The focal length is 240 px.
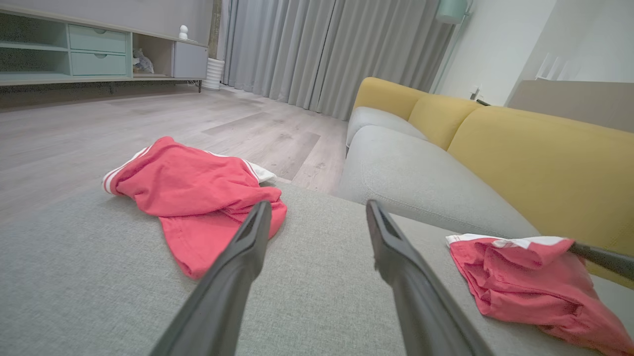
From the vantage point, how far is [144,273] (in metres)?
0.208

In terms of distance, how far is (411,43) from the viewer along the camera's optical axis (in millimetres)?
3178

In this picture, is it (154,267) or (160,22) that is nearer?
(154,267)

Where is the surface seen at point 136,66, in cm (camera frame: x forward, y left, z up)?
(199.3, 154.4, 105.4)

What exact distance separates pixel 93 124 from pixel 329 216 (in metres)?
1.604

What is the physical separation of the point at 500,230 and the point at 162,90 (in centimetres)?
288.4

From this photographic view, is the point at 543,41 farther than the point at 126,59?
No

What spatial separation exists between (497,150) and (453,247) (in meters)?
0.983

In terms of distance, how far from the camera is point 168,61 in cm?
214.7

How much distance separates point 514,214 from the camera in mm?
701

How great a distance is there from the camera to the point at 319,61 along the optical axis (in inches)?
133.80

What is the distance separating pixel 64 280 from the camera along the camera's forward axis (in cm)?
18.5

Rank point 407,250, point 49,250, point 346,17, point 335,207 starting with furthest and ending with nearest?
point 346,17 → point 335,207 → point 49,250 → point 407,250

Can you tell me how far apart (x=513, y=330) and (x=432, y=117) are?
6.606ft

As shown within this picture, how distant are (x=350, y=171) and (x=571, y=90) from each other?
4.081 ft

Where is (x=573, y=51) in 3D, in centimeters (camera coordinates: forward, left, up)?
(141.6, -161.2, 86.9)

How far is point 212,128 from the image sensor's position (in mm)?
1740

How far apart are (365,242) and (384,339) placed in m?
0.134

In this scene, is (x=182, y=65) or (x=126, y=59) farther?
(x=182, y=65)

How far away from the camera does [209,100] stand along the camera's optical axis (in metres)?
2.501

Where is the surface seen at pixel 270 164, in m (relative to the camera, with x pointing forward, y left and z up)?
(1.435, 0.277, 0.144)

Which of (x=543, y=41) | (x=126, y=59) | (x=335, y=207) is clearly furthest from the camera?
(x=126, y=59)

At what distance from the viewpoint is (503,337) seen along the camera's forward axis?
23.4 centimetres
